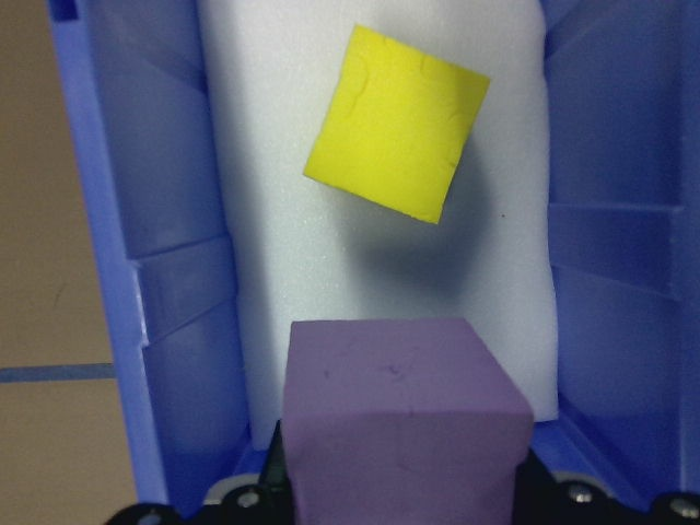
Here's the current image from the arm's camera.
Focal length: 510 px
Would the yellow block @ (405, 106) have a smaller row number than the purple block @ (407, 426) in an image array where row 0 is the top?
yes
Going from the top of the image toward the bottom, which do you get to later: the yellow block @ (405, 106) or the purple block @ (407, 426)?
the purple block
